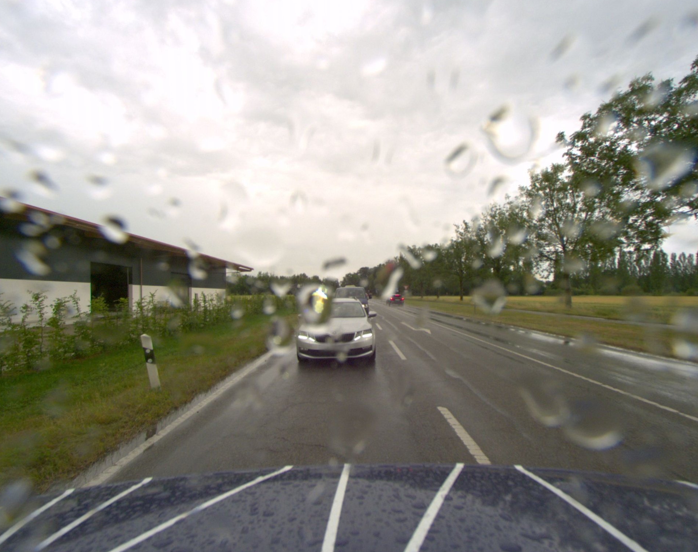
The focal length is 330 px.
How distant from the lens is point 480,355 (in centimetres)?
829

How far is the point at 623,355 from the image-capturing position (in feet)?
29.4

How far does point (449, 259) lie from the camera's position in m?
51.6

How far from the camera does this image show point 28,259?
2467 cm

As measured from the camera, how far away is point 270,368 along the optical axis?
747 cm

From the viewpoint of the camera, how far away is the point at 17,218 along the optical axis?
23107 millimetres

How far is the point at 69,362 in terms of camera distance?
28.5 feet

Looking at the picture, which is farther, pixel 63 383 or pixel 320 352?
pixel 63 383

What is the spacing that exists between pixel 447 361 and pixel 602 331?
35.1ft

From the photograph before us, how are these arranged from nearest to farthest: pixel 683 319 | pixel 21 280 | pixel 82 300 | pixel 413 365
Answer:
pixel 413 365 → pixel 683 319 → pixel 21 280 → pixel 82 300

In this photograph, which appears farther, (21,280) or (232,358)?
(21,280)

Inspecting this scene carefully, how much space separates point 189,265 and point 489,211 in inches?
1669

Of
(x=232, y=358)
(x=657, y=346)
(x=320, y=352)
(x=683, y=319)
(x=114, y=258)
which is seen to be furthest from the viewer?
(x=114, y=258)

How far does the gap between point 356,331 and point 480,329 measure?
9.13 metres

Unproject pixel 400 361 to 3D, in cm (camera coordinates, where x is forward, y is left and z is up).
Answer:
(782, -122, -206)

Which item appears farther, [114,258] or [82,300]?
[114,258]

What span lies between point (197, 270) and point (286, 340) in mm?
45460

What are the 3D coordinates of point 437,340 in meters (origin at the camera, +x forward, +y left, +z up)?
(10.85, -2.92, -2.15)

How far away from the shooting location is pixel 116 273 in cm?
6493

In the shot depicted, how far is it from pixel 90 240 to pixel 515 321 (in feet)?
117

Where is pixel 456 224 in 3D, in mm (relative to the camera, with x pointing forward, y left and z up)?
(41682, -13357, 6185)

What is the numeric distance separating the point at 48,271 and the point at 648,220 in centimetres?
3889

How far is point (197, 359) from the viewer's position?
30.3 ft
